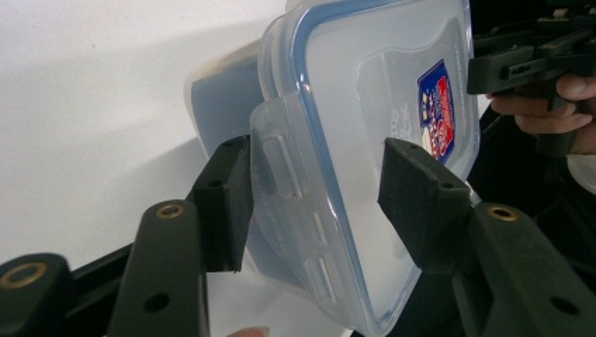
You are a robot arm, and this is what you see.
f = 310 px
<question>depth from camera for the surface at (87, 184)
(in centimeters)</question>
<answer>13.0 cm.</answer>
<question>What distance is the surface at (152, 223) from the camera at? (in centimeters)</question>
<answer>6.8 cm.</answer>
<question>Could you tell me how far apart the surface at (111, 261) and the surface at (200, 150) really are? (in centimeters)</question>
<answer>10.3 cm.</answer>
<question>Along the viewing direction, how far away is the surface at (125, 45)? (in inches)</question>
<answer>6.5 in.</answer>
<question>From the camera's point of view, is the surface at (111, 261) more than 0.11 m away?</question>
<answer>No.</answer>
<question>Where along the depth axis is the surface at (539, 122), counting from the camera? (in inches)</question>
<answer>9.8 in.</answer>
